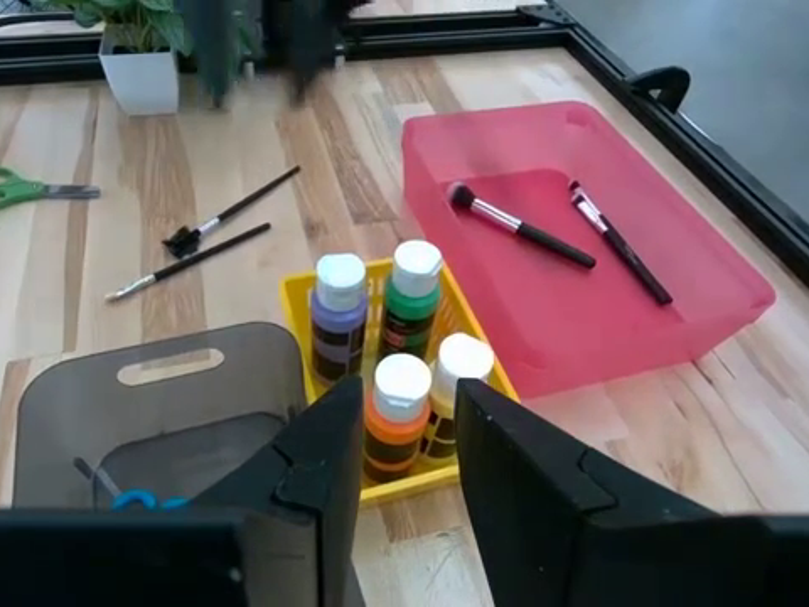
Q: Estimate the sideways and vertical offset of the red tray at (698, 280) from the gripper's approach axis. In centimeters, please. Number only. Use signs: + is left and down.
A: (-24.5, 7.2)
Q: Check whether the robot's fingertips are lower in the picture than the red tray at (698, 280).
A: yes
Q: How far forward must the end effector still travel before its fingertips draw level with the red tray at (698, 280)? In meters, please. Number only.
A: 0.298
